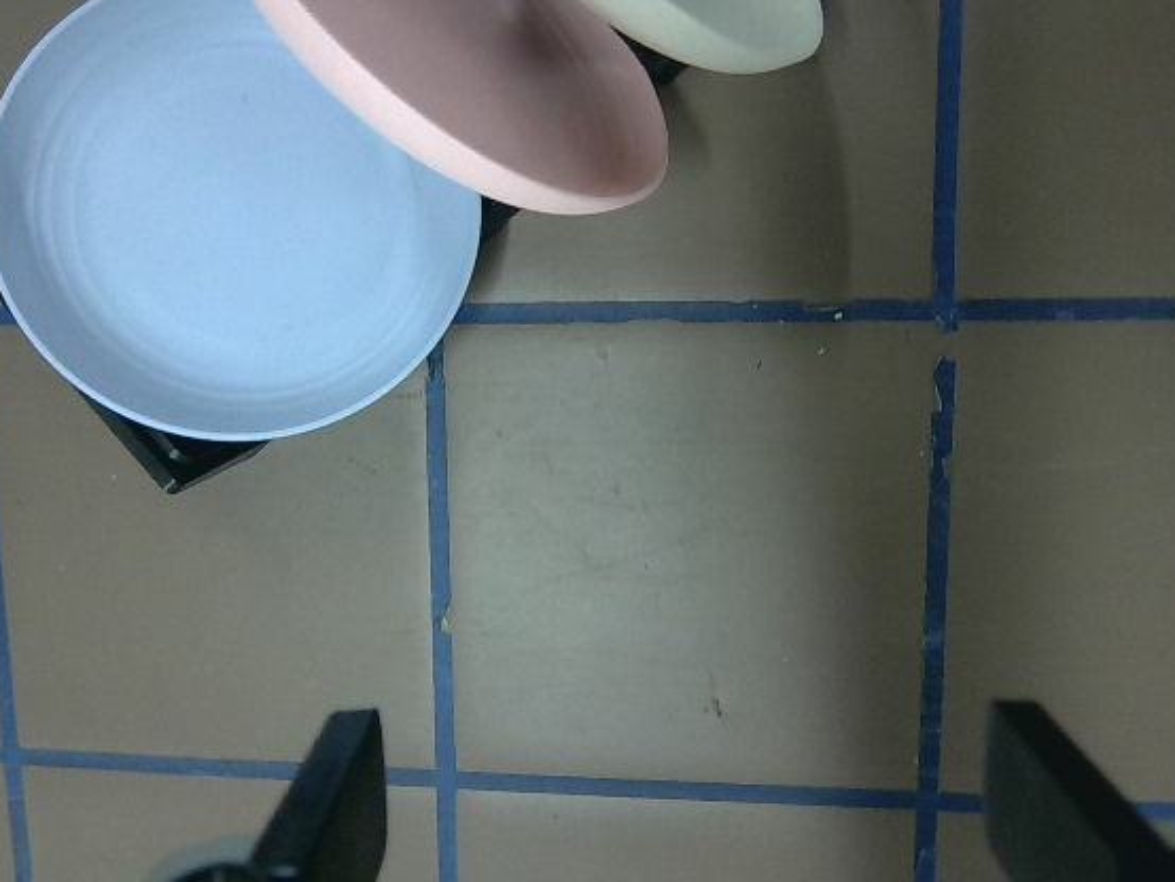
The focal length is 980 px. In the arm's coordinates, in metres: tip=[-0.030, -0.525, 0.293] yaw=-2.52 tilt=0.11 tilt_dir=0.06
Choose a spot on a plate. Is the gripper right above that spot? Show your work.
Plate: at (228, 261)
Spot straight below the gripper: (694, 462)
Error right in the picture ≈ -0.214 m
Error up in the picture ≈ 0.100 m
Picture right, in the arm's axes = (cos(yaw), sin(yaw)) = (cos(-2.52), sin(-2.52)) = (-0.813, -0.582)
Picture up, in the arm's axes = (-sin(yaw), cos(yaw)) = (0.582, -0.813)
Move = error right × picture right + error up × picture up = -0.214 × (-0.813, -0.582) + 0.100 × (0.582, -0.813) = (0.232, 0.043) m
Target = tip + move = (-0.030, -0.525) + (0.232, 0.043) = (0.202, -0.482) m
Distance to move = √(0.232² + 0.043²) = 0.236 m
Lined up (within 0.02 m)? 0.236 ≥ 0.02, so no
